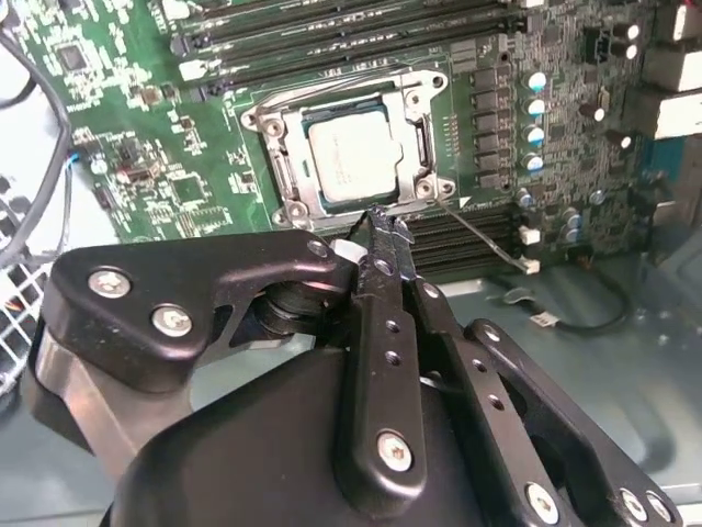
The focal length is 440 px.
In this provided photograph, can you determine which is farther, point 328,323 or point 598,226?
point 598,226

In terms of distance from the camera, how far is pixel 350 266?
0.12 metres

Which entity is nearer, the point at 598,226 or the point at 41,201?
the point at 41,201

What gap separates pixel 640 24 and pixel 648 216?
0.09 meters

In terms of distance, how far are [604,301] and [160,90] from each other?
0.25 m

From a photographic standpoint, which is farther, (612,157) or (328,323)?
(612,157)

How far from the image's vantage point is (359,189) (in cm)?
22.9

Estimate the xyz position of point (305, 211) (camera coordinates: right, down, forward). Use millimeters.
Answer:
(-24, -27, 238)

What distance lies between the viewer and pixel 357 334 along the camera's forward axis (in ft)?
0.29

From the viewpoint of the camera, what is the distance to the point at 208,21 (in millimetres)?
190

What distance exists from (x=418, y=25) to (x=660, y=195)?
0.490 ft

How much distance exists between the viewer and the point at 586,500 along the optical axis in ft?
0.27

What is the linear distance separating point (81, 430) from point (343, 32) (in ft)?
0.61

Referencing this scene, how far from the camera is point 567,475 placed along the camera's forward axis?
0.09 meters

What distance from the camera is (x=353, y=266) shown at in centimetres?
12.3

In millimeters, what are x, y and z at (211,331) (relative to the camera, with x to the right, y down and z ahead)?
(-23, 12, 72)

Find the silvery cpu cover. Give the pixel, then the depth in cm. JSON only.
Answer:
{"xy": [422, 134], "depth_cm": 21.9}

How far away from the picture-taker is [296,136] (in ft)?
0.71
